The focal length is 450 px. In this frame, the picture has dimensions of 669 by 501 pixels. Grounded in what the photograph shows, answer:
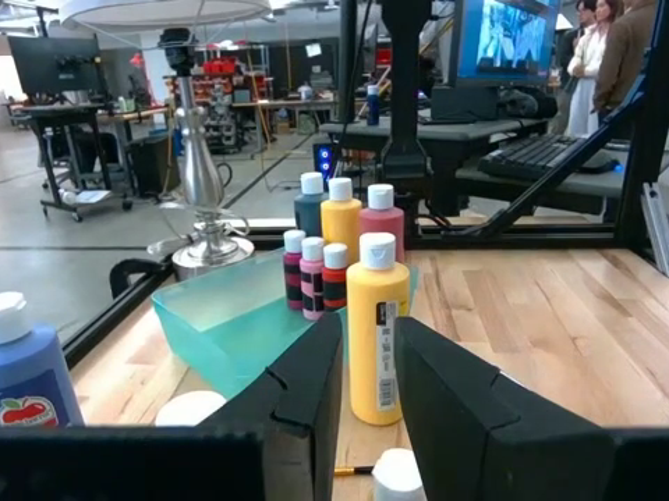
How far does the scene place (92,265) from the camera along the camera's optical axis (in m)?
2.286

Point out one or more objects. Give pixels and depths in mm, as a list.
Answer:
- tray (219, 323): 541 mm

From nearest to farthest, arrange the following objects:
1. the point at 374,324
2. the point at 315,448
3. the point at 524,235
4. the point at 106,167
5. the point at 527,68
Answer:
the point at 315,448
the point at 374,324
the point at 524,235
the point at 527,68
the point at 106,167

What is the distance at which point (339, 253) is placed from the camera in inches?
19.30

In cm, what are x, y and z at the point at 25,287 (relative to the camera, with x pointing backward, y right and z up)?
(-210.7, -147.1, -17.6)

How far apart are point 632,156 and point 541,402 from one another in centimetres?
76.1

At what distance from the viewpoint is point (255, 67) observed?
447.1 centimetres

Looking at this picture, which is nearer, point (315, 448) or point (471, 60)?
point (315, 448)

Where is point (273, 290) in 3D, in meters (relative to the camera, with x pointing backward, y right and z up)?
(-0.580, -0.078, -0.051)

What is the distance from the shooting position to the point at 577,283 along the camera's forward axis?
604 millimetres

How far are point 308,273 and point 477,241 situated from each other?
346 mm

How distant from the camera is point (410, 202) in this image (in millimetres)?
738

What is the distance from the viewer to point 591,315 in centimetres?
53.4

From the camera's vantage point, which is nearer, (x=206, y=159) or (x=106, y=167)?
(x=206, y=159)

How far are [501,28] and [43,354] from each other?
3.727 ft

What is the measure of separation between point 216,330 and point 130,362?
99 millimetres

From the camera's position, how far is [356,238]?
52.4 cm

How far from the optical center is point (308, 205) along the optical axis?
0.546 metres
